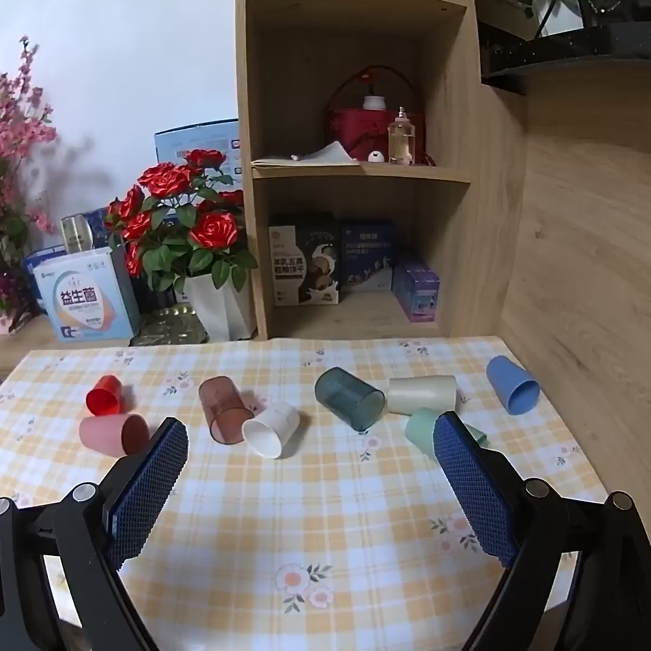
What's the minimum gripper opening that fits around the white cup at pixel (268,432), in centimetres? About 5.5 centimetres.
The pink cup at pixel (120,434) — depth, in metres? About 0.400 metres.
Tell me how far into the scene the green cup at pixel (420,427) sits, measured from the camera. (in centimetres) About 43.3 centimetres.
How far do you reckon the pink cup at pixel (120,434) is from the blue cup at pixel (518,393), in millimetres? About 634 millimetres.
